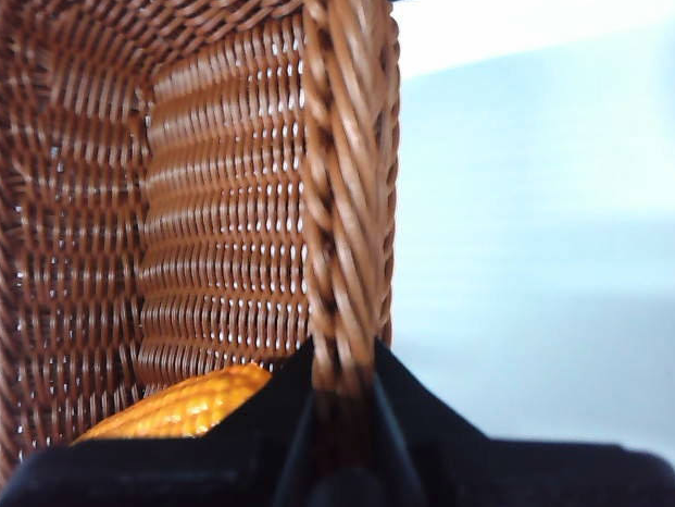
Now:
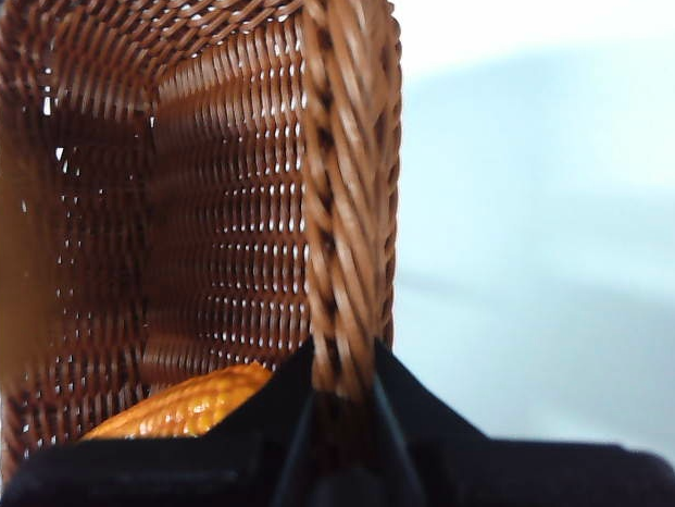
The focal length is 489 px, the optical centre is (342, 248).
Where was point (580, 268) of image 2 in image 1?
[431, 340]
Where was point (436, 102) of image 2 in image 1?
hidden
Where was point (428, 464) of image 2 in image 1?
on the gripper
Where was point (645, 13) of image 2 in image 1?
[456, 122]
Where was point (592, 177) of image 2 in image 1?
[432, 261]
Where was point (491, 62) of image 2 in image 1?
hidden
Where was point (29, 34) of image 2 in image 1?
moved
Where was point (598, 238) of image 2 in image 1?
[441, 312]
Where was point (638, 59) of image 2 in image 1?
[454, 159]
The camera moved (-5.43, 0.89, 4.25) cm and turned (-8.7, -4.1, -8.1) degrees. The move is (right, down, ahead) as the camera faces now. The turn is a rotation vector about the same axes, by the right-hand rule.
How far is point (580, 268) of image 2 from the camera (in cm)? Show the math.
Match in image 1: (431, 340)
Lens distortion: small
Corrected for the turn = (431, 340) rotated by (8.7, 4.1, 8.1) degrees = (457, 280)
Shift in x = 457 − 580 = -123 px
Pixels from centre = 457 − 342 = 115 px
Depth = (focal length × move right − pixels from centre × move ahead) ÷ shift = (489 × (-5.43) − 115 × 4.25) ÷ (-123) = (-2655.27 − 488.75) ÷ (-123) = -3144.02 ÷ (-123) = 25.6 cm
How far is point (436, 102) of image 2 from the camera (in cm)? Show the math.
Match in image 1: hidden, so can't triangulate
Depth ≈ 34.0 cm
